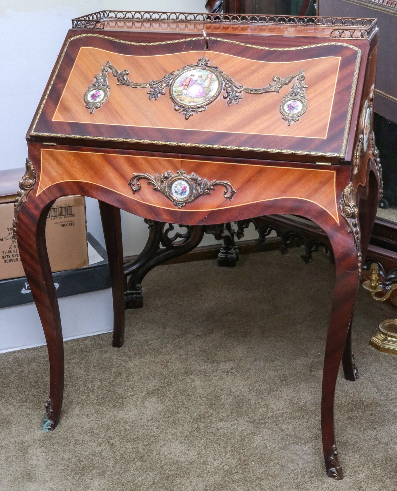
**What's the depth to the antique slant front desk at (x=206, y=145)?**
about 168.2 cm

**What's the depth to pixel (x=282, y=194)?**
about 167.6 cm

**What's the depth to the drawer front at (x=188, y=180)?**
about 171.8 cm

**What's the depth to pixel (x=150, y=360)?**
about 232.1 cm

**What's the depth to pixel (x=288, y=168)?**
about 165.9 cm

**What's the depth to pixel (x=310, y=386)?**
about 218.8 cm

